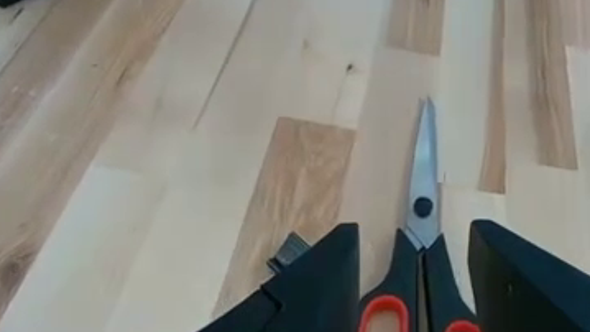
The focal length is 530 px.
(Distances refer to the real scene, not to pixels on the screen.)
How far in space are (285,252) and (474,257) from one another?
170 mm

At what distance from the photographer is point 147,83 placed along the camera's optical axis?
1.098ft

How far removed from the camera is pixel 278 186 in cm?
29.1

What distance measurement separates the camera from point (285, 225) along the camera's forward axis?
27.8 centimetres

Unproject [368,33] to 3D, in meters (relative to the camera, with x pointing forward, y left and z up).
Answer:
(0.362, -0.052, 0.091)

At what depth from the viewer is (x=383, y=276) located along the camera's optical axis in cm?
26.0

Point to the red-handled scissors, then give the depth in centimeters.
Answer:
[416,298], 24.8 centimeters

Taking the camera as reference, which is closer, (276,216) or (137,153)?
(276,216)

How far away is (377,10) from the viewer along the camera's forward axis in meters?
0.377

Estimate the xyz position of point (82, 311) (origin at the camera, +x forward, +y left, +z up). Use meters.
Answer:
(0.254, 0.093, -0.065)

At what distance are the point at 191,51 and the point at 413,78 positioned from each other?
0.469 feet

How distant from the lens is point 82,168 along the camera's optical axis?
29.9 centimetres

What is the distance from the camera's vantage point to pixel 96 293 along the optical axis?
0.259 metres

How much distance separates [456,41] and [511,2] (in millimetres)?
71

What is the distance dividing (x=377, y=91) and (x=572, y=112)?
0.128 meters

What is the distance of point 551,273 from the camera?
75 millimetres

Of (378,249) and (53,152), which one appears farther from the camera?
(53,152)

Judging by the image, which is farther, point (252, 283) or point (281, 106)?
point (281, 106)
